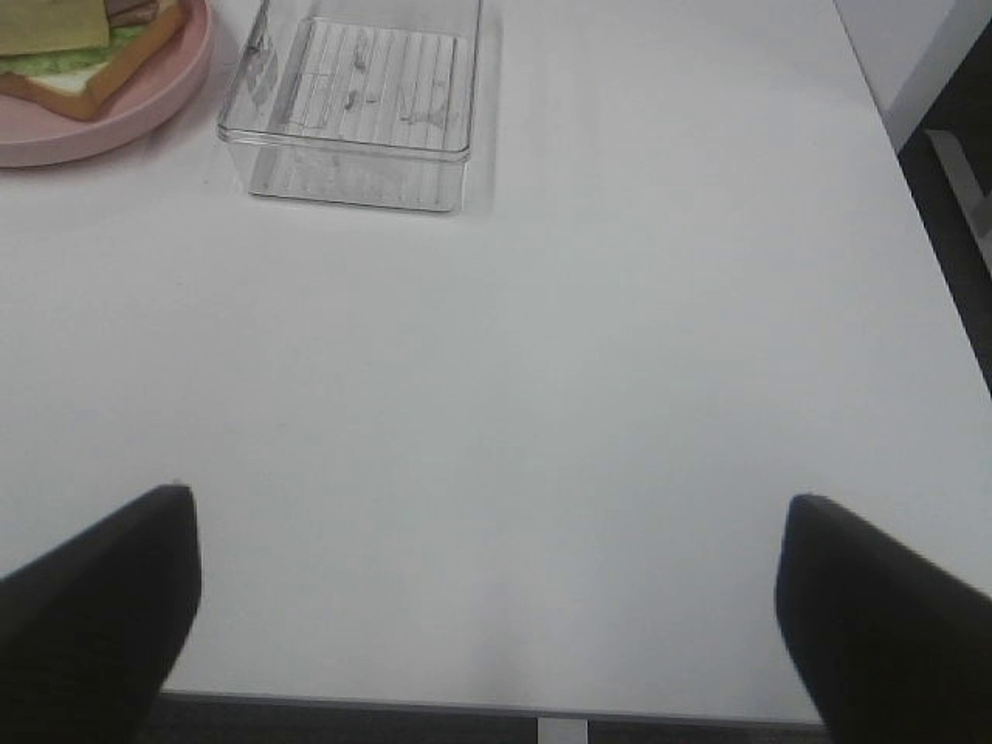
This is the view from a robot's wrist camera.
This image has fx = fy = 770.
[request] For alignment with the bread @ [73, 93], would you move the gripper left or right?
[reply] left
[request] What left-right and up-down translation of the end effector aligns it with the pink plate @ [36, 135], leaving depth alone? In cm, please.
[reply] 25.3 centimetres left; 2.4 centimetres up
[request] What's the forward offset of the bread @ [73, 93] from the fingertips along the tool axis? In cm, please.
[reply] approximately 36.2 centimetres
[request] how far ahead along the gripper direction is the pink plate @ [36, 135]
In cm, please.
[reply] approximately 36.1 centimetres
